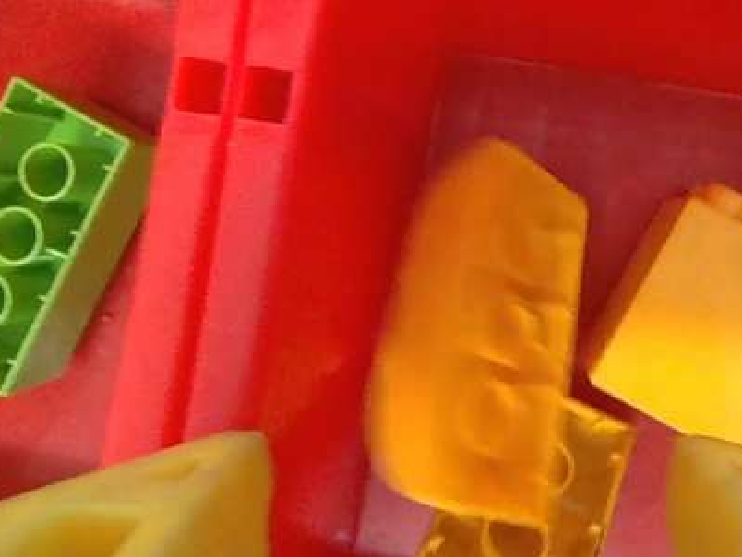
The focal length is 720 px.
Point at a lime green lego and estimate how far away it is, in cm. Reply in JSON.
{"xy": [35, 231], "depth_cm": 16.5}
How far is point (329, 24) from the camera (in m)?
0.096
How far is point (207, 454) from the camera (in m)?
0.083
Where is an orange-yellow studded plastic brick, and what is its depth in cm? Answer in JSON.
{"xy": [469, 384], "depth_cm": 12.1}
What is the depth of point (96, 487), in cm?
7.5
